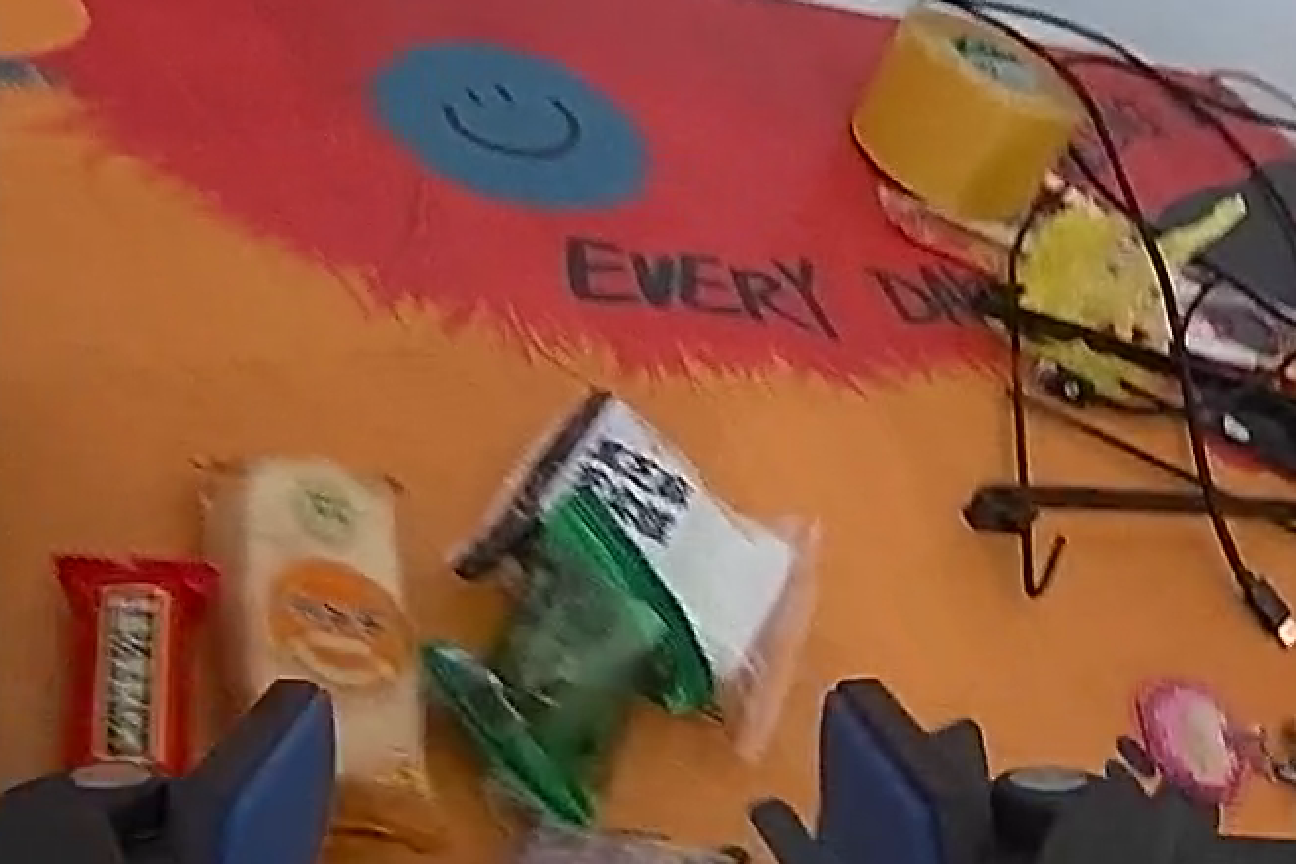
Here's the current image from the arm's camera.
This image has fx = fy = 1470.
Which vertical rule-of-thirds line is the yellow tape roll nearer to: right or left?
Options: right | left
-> right
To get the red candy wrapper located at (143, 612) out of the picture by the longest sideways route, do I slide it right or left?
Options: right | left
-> right
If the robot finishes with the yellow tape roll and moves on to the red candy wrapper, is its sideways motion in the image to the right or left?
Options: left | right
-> left
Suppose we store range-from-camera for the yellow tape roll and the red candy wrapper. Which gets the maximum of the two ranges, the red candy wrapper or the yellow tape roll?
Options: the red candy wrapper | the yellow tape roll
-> the yellow tape roll
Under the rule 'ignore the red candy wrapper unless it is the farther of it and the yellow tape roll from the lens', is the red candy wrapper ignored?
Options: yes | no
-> yes
